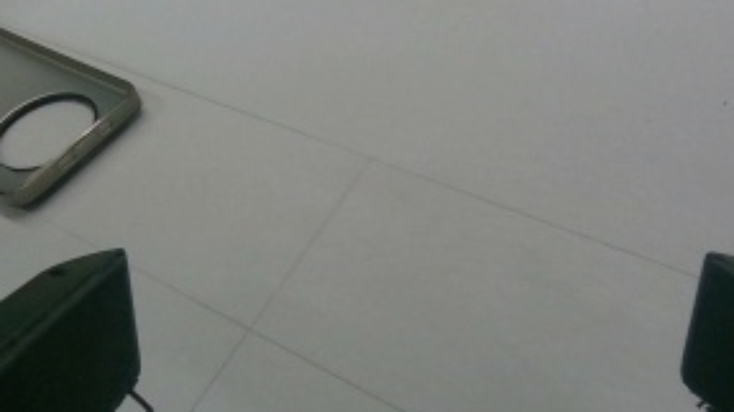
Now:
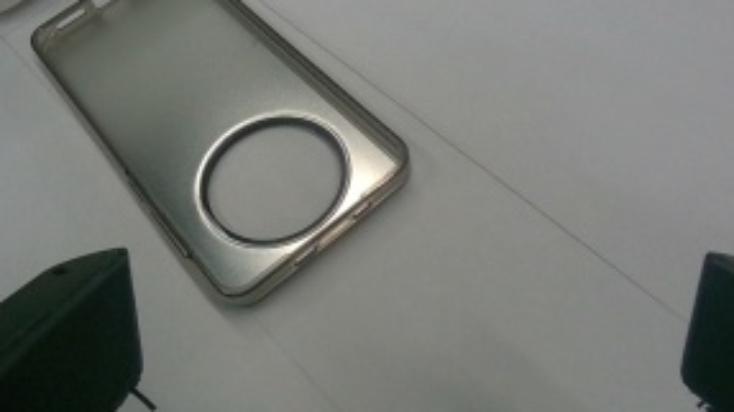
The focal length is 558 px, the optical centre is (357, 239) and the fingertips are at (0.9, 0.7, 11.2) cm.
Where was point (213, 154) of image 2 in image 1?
out of view
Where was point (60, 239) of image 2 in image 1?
out of view
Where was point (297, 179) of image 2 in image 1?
[62, 128]
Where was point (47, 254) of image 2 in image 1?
out of view
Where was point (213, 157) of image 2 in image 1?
out of view
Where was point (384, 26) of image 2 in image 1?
[120, 31]
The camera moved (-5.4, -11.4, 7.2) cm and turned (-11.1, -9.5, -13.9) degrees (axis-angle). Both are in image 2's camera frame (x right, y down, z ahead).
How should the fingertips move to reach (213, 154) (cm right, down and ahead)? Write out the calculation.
Same point in image 1: out of view, so can't triangulate
Estimated depth ≈ 21.0 cm
Right of the camera = (x − centre x) × depth / focal length = (213 − 357) × 21.0 / 558 = -5.4 cm
Down from the camera = (y − centre y) × depth / focal length = (154 − 239) × 21.0 / 558 = -3.2 cm
From the fingertips = (right, down, depth) − fingertips = (-5.4, -3.2, 21.0) − (0.9, 0.7, 11.2) = (-6.3, -3.9, 9.8) cm
Is that point where the fingertips would close? no
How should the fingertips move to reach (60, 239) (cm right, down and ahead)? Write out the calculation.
Same point in image 1: out of view, so can't triangulate
Estimated depth ≈ 20.3 cm
Right of the camera = (x − centre x) × depth / focal length = (60 − 357) × 20.3 / 558 = -10.8 cm
Down from the camera = (y − centre y) × depth / focal length = (239 − 239) × 20.3 / 558 = 0.0 cm
From the fingertips = (right, down, depth) − fingertips = (-10.8, 0.0, 20.3) − (0.9, 0.7, 11.2) = (-11.7, -0.7, 9.1) cm
Is that point where the fingertips would close? no
